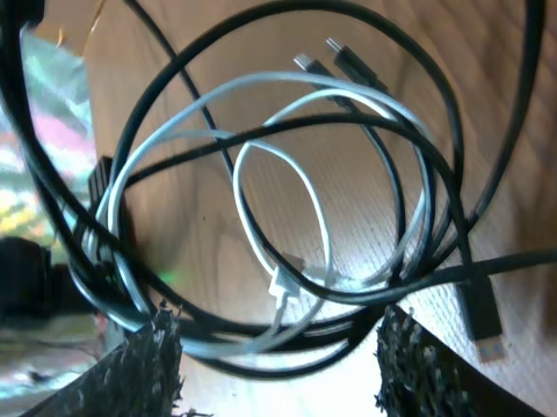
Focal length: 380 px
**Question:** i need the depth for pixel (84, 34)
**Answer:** 74.6 centimeters from the camera.

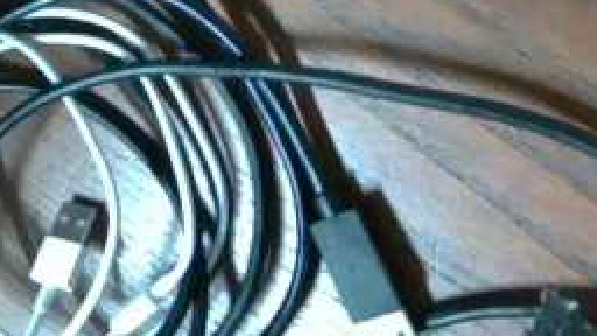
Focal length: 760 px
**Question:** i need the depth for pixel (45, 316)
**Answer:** 24.5 centimeters from the camera.

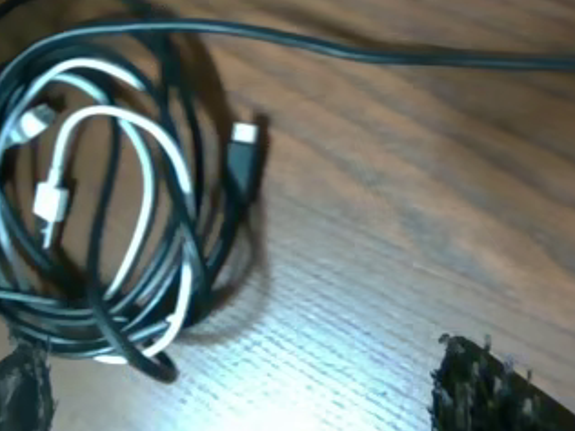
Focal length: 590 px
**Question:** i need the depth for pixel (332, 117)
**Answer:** 20.7 centimeters from the camera.

